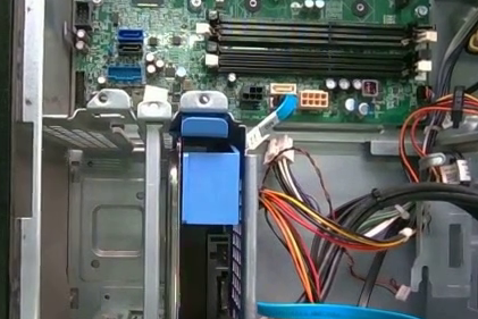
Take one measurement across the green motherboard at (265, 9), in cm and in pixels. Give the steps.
True size ~ 24.0 cm
Edge pixels: (76, 5), (428, 14)
Apparent size = sqrt((428 - 76)**2 + (14 - 5)**2) = 352 px
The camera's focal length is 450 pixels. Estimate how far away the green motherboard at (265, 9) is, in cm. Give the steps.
Distance = focal length * true size / apparent size = 450 * 24.0 / 352 = 30.7 cm
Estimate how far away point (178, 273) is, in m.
0.167
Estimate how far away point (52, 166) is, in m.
0.264
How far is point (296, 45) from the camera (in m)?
0.301
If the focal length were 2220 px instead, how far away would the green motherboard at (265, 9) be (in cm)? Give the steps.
Distance = focal length * true size / apparent size = 2220 * 24.0 / 352 = 151.4 cm
